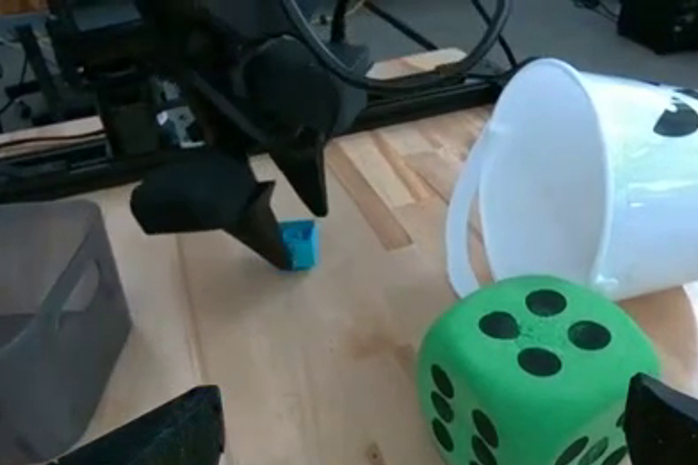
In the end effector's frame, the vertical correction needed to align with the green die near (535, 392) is 1.9in down.
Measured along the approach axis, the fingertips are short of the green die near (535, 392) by 3.7in.
